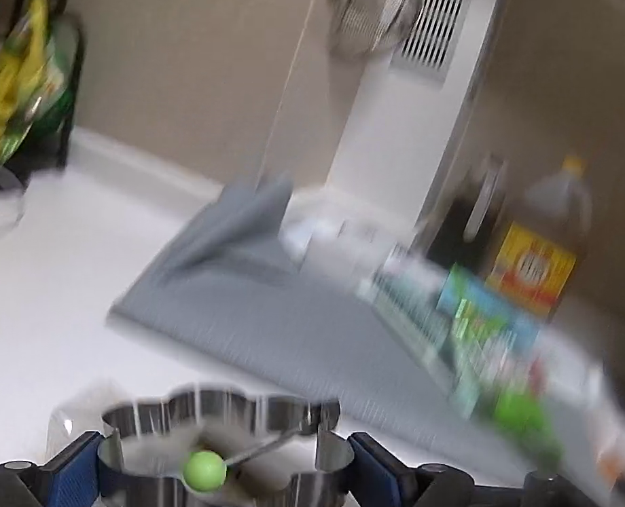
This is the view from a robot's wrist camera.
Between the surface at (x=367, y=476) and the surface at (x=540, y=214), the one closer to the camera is the surface at (x=367, y=476).
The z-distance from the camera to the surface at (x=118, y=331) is 15 inches.
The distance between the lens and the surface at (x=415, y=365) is 19 inches.
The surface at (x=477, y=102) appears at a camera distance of 31 inches.
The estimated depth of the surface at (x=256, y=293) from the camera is 19 inches.
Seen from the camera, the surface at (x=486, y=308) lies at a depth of 22 inches.
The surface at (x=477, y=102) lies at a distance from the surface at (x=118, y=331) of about 27 inches.
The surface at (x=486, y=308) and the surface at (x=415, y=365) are 6 inches apart.
